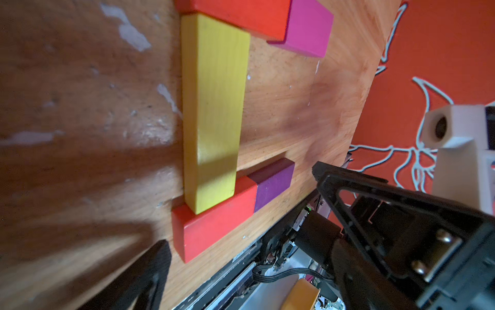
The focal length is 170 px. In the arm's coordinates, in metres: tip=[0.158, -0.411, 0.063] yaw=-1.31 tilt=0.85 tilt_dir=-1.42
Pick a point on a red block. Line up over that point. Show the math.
Red block: pixel (198, 230)
Where the gripper would land: (217, 218)
Offset right in the image ≈ -0.013 m
Offset up in the image ≈ 0.001 m
Image right, in the arm's axes = (cos(yaw), sin(yaw)) = (cos(-1.31), sin(-1.31)) = (0.258, -0.966)
Image up, in the arm's axes = (-sin(yaw), cos(yaw)) = (0.966, 0.258)
Move = offset right * image right + offset up * image up = -0.013 * (0.258, -0.966) + 0.001 * (0.966, 0.258) = (-0.002, 0.013) m
New position = tip + move = (0.158, -0.411) + (-0.002, 0.013) = (0.156, -0.398) m
Length of the move = sqrt((-0.002)^2 + 0.013^2) = 0.013 m
Lined up to begin with (within 0.02 m)? 0.013 < 0.02, so yes
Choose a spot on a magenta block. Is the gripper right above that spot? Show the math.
Magenta block: pixel (310, 21)
Where the gripper would land: (217, 218)
Offset right in the image ≈ 0.086 m
Offset up in the image ≈ 0.101 m
Image right, in the arm's axes = (cos(yaw), sin(yaw)) = (cos(-1.31), sin(-1.31)) = (0.258, -0.966)
Image up, in the arm's axes = (-sin(yaw), cos(yaw)) = (0.966, 0.258)
Move = offset right * image right + offset up * image up = 0.086 * (0.258, -0.966) + 0.101 * (0.966, 0.258) = (0.120, -0.057) m
New position = tip + move = (0.158, -0.411) + (0.120, -0.057) = (0.278, -0.468) m
Length of the move = sqrt(0.120^2 + (-0.057)^2) = 0.133 m
Lined up (within 0.02 m)? 0.133 >= 0.02, so no
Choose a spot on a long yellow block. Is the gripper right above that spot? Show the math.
Long yellow block: pixel (215, 44)
Where the gripper would land: (217, 218)
Offset right in the image ≈ 0.012 m
Offset up in the image ≈ 0.090 m
Image right, in the arm's axes = (cos(yaw), sin(yaw)) = (cos(-1.31), sin(-1.31)) = (0.258, -0.966)
Image up, in the arm's axes = (-sin(yaw), cos(yaw)) = (0.966, 0.258)
Move = offset right * image right + offset up * image up = 0.012 * (0.258, -0.966) + 0.090 * (0.966, 0.258) = (0.090, 0.012) m
New position = tip + move = (0.158, -0.411) + (0.090, 0.012) = (0.248, -0.399) m
Length of the move = sqrt(0.090^2 + 0.012^2) = 0.091 m
Lined up (within 0.02 m)? 0.091 >= 0.02, so no
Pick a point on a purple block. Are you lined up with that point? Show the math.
Purple block: pixel (272, 178)
Where the gripper would land: (217, 218)
Offset right in the image ≈ 0.058 m
Offset up in the image ≈ -0.004 m
Image right, in the arm's axes = (cos(yaw), sin(yaw)) = (cos(-1.31), sin(-1.31)) = (0.258, -0.966)
Image up, in the arm's axes = (-sin(yaw), cos(yaw)) = (0.966, 0.258)
Move = offset right * image right + offset up * image up = 0.058 * (0.258, -0.966) + (-0.004) * (0.966, 0.258) = (0.011, -0.057) m
New position = tip + move = (0.158, -0.411) + (0.011, -0.057) = (0.169, -0.468) m
Length of the move = sqrt(0.011^2 + (-0.057)^2) = 0.058 m
Lined up (within 0.02 m)? 0.058 >= 0.02, so no
